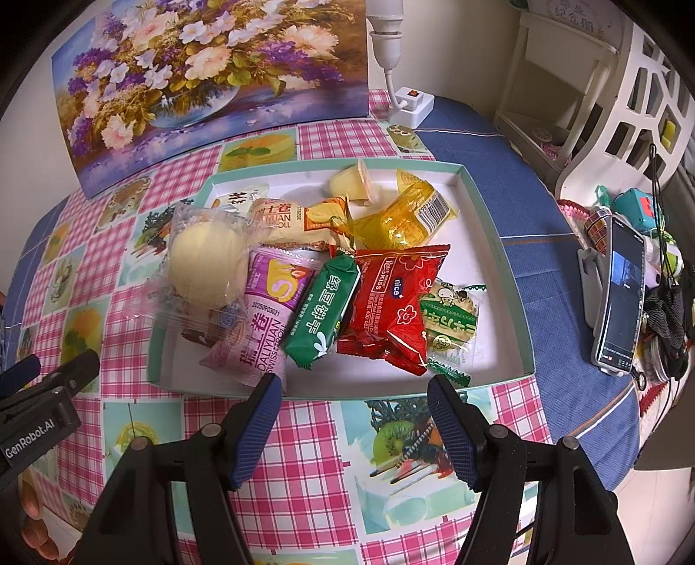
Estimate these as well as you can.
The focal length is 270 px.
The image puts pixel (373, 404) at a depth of 18 centimetres.
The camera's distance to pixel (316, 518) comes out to 14 centimetres.
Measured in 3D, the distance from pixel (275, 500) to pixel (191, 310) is 14 centimetres.
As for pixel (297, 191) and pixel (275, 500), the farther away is pixel (297, 191).
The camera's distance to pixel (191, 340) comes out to 20 centimetres.
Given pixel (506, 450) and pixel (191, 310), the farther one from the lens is pixel (191, 310).
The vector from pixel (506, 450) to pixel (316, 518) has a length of 15 centimetres.
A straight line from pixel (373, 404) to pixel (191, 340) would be 16 centimetres long.
